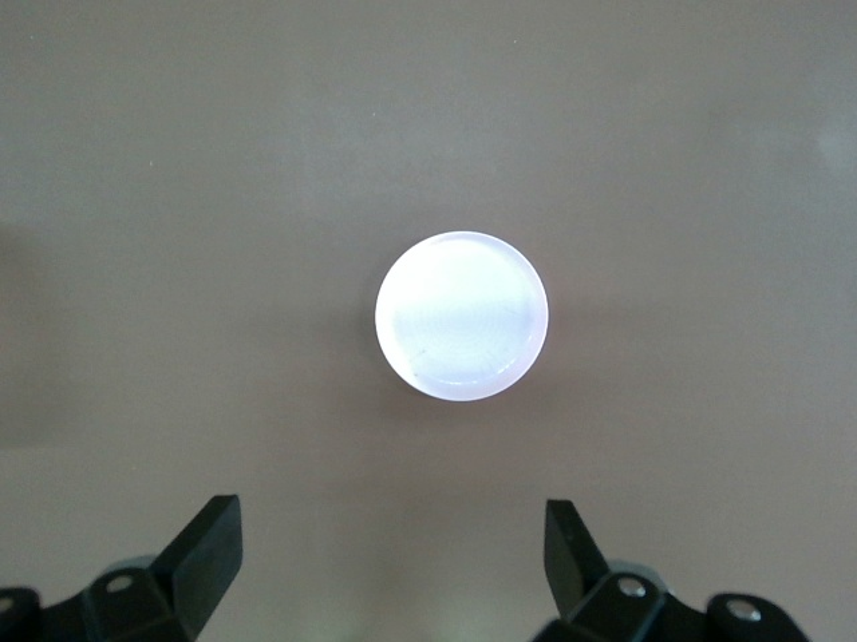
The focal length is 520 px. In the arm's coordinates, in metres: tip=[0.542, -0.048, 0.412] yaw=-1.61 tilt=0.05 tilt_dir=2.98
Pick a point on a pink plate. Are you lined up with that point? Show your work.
Pink plate: at (462, 317)
Going straight down, the gripper lands at: (420, 317)
Error right in the picture ≈ 0.046 m
Error up in the picture ≈ 0.000 m
Picture right, in the arm's axes = (cos(yaw), sin(yaw)) = (cos(-1.61), sin(-1.61)) = (-0.039, -0.999)
Picture up, in the arm's axes = (-sin(yaw), cos(yaw)) = (0.999, -0.039)
Move = error right · picture right + error up · picture up = 0.046 · (-0.039, -0.999) + 0.000 · (0.999, -0.039) = (-0.002, -0.046) m
Target = tip + move = (0.542, -0.048) + (-0.002, -0.046) = (0.540, -0.094) m
Length of the move = √((-0.002)² + (-0.046)²) = 0.046 m
Lined up (within 0.02 m)? 0.046 ≥ 0.02, so no
